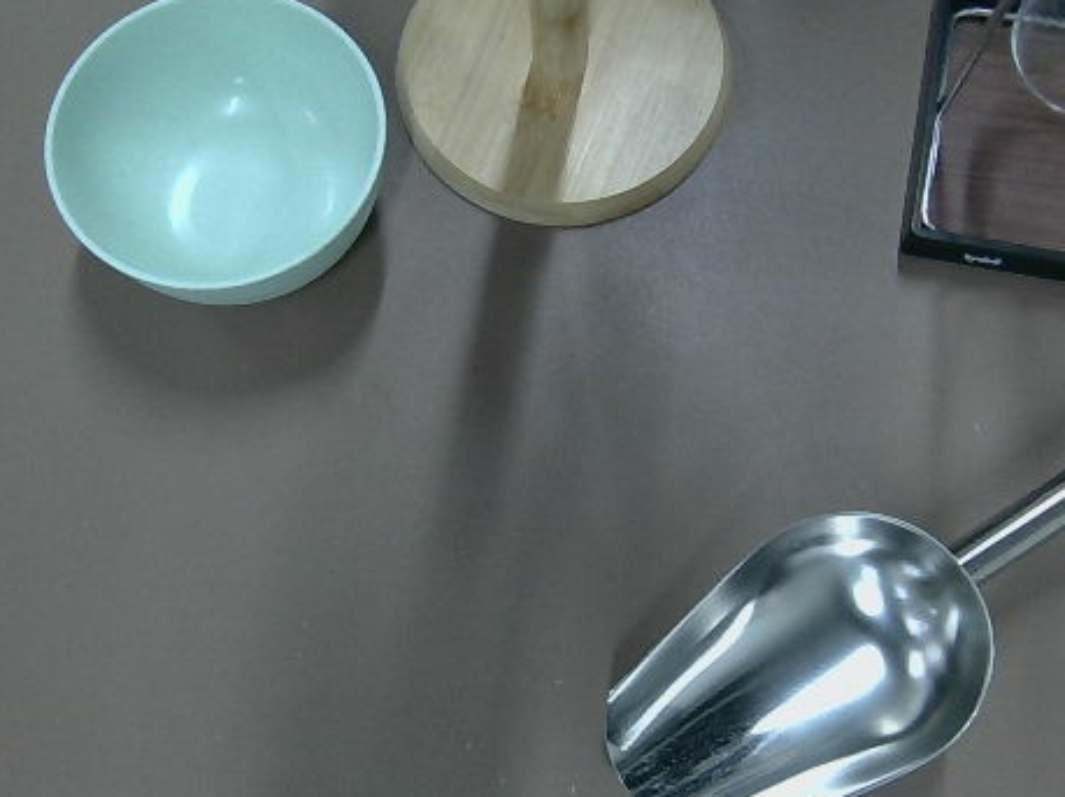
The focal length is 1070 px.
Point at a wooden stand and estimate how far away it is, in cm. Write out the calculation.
Location: (561, 96)
Edge pixels: (401, 99), (724, 99)
Size in pixels = 724 - 401 = 323 px
Real size ≈ 14.3 cm
Distance = focal length · real size / size in pixels = 1070 · 14.3 / 323 = 47.4 cm
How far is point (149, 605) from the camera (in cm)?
43.8
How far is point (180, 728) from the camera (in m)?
0.43
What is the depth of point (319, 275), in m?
0.45
